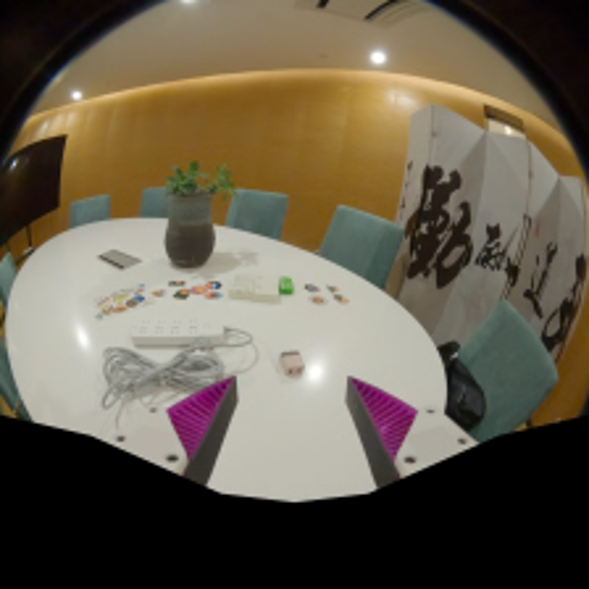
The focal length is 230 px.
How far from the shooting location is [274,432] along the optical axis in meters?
0.334

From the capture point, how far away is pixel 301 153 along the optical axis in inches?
95.80

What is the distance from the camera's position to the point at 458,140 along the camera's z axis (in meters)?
0.852

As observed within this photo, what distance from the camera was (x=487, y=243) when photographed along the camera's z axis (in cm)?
100.4

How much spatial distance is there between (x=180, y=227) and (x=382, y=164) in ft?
7.404

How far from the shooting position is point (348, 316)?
679mm

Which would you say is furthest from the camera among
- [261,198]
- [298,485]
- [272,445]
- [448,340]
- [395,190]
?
[395,190]

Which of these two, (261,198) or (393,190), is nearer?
(261,198)

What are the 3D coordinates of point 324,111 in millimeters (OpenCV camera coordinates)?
(353, -2151, 2061)

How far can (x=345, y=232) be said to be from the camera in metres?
1.387

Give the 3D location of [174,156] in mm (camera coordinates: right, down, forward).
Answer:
(-1716, -1961, 2511)

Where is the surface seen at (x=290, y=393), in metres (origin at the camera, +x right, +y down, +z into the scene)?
(-0.008, 0.191, 0.414)

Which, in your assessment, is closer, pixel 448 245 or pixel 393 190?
pixel 448 245

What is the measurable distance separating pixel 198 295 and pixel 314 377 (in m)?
0.422

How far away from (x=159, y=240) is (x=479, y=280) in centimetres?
190.0

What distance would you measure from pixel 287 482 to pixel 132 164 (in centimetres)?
385.5

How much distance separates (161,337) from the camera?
437mm

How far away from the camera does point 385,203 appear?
7.427ft

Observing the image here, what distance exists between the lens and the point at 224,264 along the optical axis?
885 millimetres

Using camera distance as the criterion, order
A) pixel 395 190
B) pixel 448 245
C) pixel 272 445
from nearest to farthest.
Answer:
pixel 272 445
pixel 448 245
pixel 395 190

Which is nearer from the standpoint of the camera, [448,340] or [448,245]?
[448,245]

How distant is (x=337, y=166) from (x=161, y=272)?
91.75 inches

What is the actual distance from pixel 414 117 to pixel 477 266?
3.660ft
